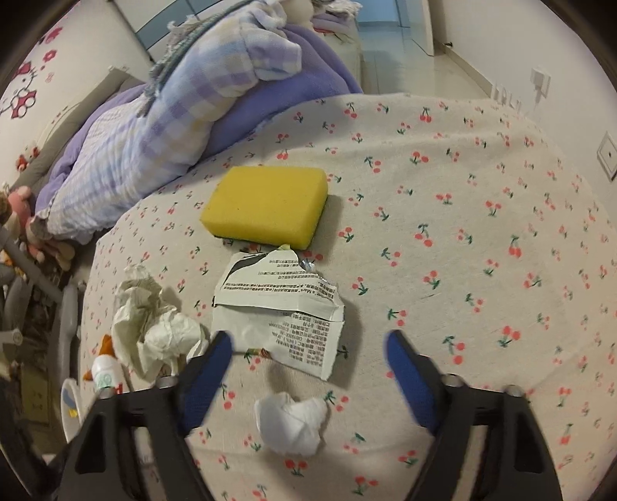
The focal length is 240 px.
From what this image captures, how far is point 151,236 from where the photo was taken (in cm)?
24.0

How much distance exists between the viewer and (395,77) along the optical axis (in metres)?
0.881

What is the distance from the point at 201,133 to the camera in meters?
0.215

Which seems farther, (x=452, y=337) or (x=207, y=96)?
(x=207, y=96)

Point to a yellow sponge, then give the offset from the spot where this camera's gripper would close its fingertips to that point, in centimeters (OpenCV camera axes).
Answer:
(266, 206), offset (-3.1, -8.0, 2.5)

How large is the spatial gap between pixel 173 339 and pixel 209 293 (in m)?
0.049

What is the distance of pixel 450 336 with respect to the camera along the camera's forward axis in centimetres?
12.2

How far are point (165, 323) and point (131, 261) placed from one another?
0.507ft

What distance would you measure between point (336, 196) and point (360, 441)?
0.175 m

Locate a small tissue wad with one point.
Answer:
(293,424)

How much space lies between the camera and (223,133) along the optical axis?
239 mm

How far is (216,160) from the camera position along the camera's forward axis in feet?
0.836

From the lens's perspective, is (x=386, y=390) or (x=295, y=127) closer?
(x=386, y=390)

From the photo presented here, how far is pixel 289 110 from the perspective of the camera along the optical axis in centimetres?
21.6

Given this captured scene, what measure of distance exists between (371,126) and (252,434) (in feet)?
0.909

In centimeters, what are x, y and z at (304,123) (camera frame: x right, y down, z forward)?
(-0.6, -15.6, 21.6)

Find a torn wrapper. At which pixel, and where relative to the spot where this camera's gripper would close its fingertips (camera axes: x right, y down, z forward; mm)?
(278, 305), offset (-19, -18, 3)

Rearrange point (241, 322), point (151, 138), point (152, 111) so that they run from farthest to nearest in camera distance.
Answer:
point (151, 138)
point (152, 111)
point (241, 322)

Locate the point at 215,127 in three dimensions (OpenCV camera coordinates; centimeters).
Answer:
(-11.2, -17.1, 22.8)

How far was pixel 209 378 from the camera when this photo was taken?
0.083 meters
